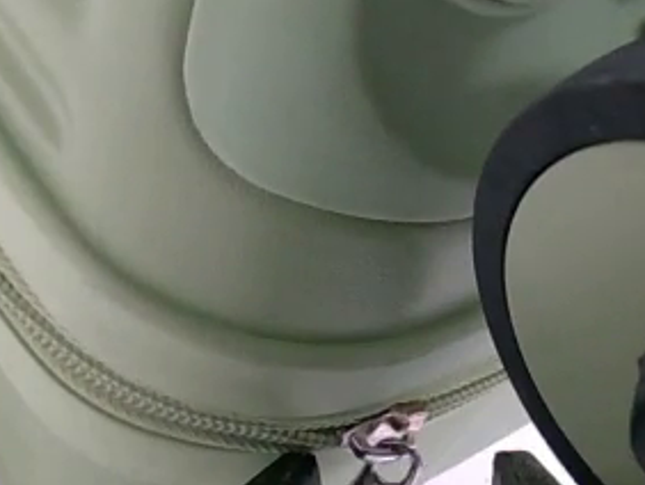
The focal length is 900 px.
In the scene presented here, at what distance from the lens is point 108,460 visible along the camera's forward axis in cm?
14.7

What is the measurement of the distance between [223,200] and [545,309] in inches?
1.72

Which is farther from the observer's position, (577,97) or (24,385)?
(24,385)

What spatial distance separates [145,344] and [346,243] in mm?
33

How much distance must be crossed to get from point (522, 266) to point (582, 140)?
0.056ft

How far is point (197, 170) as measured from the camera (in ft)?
0.352

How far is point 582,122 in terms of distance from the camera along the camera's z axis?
69 millimetres

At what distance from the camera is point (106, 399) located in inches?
5.40

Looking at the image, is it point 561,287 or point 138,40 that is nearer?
point 561,287

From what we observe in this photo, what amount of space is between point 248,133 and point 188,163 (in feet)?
0.033

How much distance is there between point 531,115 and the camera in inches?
2.92

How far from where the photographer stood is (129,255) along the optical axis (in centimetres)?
12.1

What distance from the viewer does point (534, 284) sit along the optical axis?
0.271 ft

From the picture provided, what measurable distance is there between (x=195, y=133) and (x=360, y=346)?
0.043 m

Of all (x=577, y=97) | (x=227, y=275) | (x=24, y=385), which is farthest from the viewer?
(x=24, y=385)

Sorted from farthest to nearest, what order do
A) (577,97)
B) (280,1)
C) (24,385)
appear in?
(24,385) > (280,1) > (577,97)

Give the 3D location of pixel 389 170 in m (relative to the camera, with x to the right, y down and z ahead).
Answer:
(0.008, -0.008, 0.105)

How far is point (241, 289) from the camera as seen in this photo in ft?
0.389

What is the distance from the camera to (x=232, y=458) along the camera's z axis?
143 millimetres

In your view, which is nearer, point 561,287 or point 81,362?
point 561,287

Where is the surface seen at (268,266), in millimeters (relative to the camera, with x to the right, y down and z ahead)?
(-7, 3, 116)

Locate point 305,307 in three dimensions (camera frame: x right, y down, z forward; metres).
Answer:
(-0.002, 0.009, 0.122)

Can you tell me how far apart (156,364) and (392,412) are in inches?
1.58
